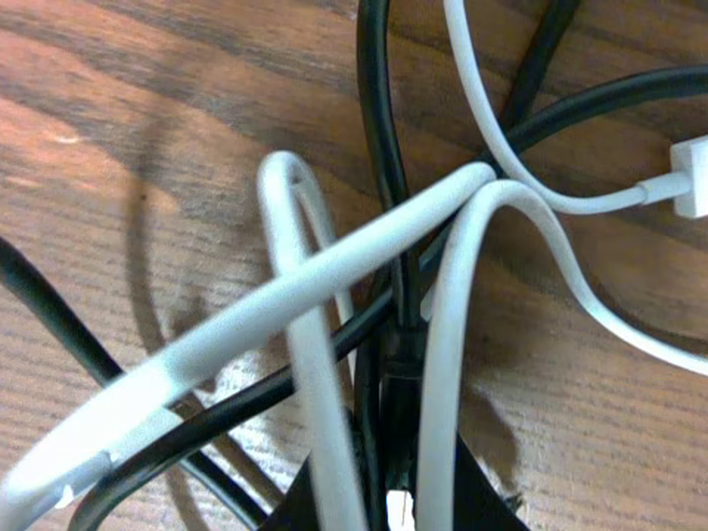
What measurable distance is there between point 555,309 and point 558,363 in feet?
0.039

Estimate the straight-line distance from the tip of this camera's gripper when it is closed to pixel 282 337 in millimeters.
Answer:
28

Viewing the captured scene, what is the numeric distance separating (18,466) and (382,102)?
112 millimetres

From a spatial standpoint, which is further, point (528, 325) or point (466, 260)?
point (528, 325)

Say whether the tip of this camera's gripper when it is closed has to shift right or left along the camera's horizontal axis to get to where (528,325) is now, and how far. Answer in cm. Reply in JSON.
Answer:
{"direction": "right", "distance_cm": 2.9}

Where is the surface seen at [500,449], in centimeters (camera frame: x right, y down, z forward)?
(3.2, 4.0, 10.2)

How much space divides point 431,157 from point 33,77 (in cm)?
7.6

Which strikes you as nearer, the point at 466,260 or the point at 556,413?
the point at 466,260

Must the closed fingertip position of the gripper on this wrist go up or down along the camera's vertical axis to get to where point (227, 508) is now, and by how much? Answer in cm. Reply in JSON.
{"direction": "down", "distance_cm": 2.2}

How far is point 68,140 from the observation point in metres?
0.096

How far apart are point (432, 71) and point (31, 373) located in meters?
0.105

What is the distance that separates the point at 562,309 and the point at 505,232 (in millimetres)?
20

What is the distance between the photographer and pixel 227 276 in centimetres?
9.9

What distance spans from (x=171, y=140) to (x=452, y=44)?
0.055 metres

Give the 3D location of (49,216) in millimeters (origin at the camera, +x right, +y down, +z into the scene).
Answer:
(-61, -10, 100)

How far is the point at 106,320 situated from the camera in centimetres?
10.4

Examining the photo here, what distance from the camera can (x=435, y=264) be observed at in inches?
3.42

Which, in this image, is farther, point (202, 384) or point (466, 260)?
point (202, 384)

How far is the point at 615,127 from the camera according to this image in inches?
3.34

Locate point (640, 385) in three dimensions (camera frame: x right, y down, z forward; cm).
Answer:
(6.0, 2.5, 9.5)

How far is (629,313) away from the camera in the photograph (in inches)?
3.63

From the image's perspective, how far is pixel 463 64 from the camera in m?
0.084

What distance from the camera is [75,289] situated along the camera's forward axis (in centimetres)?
10.3

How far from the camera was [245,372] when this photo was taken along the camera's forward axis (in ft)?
0.337

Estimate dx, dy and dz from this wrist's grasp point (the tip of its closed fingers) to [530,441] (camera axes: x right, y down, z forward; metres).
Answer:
(0.032, 0.004, 0.006)
